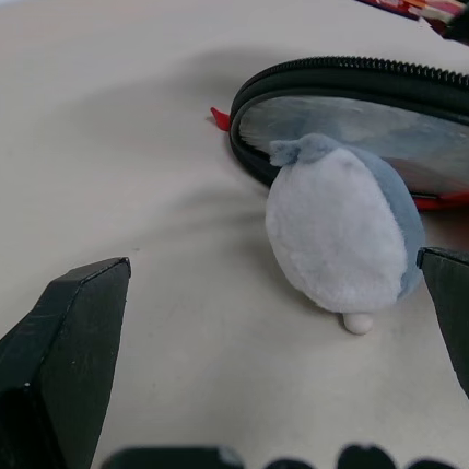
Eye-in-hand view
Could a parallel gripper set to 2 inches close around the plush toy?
no
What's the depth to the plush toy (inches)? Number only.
6.3
